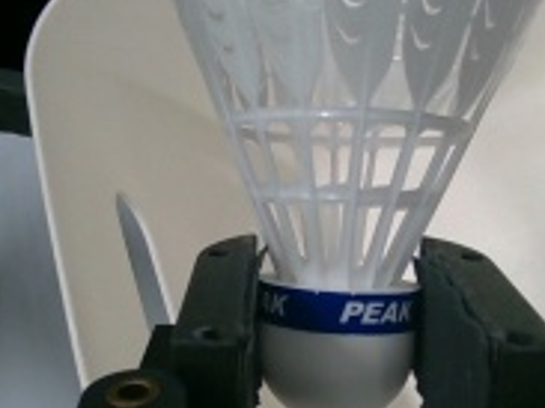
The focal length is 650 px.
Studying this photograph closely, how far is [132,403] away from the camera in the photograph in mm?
63

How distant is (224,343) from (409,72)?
1.37 inches

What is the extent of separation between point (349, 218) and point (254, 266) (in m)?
0.020

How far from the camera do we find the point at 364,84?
0.068 m

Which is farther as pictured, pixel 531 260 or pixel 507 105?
pixel 507 105

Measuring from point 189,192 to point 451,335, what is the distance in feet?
0.587

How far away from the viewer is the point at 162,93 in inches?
9.03

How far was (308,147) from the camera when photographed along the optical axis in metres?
0.070

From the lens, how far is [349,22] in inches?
2.62

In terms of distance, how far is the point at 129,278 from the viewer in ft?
0.572

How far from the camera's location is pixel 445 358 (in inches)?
3.18

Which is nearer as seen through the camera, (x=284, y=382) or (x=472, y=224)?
(x=284, y=382)

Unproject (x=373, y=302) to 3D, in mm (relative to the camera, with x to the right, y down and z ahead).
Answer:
(13, 12, 80)

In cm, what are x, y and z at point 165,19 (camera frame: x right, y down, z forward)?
(-3.4, -5.9, 21.2)

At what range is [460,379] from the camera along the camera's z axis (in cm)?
7.7

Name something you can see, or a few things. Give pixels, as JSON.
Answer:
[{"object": "shuttlecock", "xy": [343, 153]}]

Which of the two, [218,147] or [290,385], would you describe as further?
[218,147]

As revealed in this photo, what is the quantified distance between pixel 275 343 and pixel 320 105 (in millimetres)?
33
